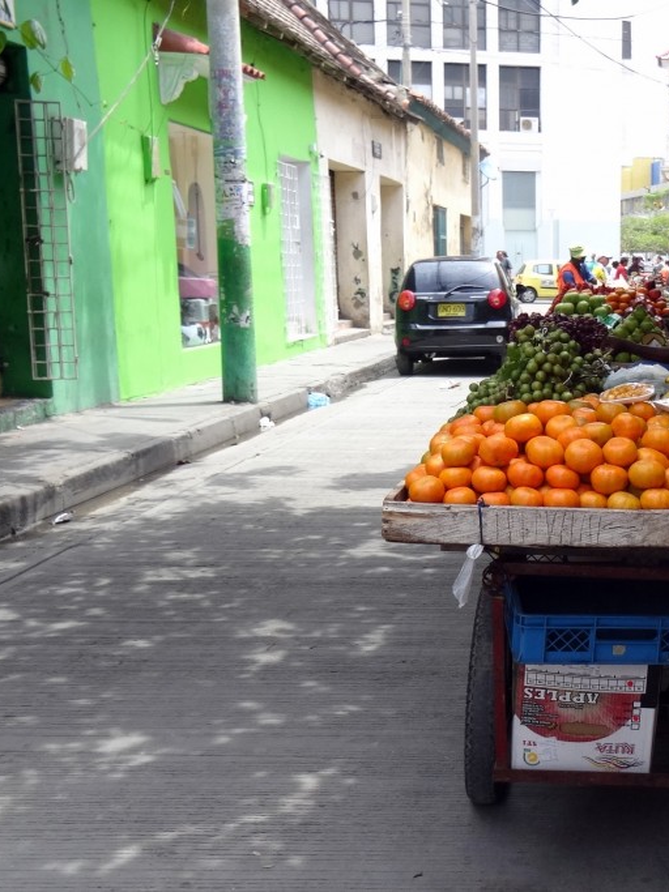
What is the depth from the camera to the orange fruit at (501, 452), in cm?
331.1
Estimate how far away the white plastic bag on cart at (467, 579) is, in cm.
317.8
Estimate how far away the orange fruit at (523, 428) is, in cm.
344.9
